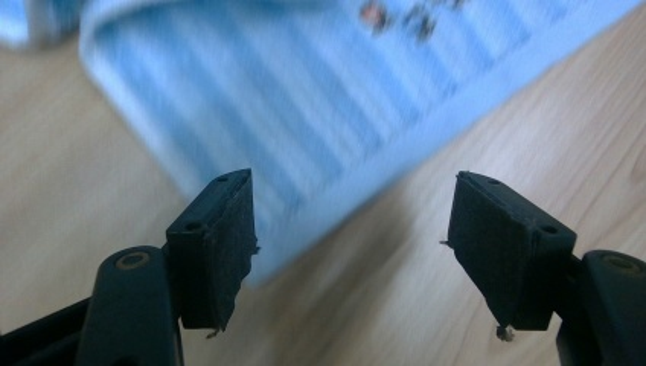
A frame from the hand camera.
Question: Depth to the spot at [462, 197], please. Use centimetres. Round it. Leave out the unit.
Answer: 9

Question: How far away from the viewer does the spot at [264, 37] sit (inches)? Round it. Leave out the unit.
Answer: 5

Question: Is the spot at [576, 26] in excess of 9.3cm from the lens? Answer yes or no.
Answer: yes

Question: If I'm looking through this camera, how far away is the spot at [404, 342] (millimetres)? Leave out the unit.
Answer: 128

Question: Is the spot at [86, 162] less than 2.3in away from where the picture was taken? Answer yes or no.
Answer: no

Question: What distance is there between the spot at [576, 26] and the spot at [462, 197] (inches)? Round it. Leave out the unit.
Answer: 4

